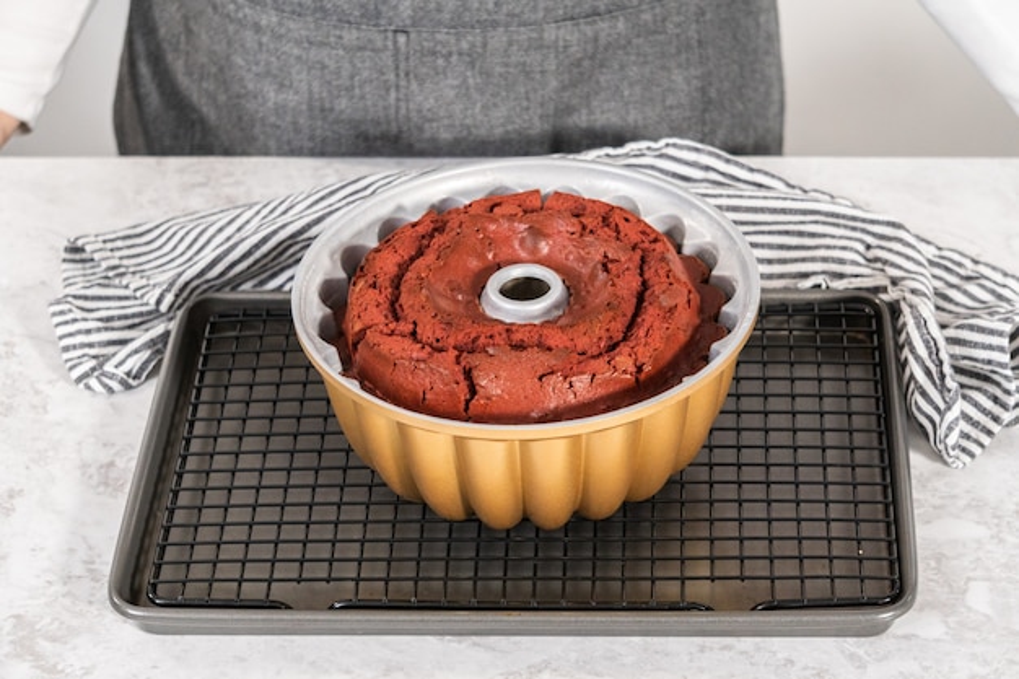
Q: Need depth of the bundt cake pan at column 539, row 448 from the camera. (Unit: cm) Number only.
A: 106.3
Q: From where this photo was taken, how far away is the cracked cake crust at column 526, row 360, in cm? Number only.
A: 106.7
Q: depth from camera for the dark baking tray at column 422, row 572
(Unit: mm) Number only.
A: 1127
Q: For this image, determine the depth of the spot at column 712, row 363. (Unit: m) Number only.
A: 1.075
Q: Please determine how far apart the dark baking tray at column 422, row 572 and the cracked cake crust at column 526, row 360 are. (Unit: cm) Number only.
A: 14.4
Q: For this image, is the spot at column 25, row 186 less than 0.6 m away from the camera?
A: No
